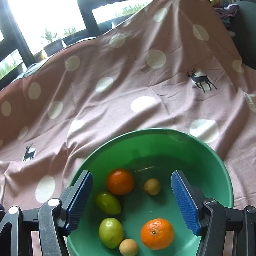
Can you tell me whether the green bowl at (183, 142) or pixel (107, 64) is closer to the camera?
Should be the green bowl at (183, 142).
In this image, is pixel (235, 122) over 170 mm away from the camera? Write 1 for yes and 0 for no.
1
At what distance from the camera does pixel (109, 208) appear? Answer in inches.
8.0 in or so.
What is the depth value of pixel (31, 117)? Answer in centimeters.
That's 54.4 cm.
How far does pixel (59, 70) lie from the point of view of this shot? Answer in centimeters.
Roughly 53.3 cm from the viewpoint.
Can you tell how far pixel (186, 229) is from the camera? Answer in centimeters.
It's about 16.2 cm away.
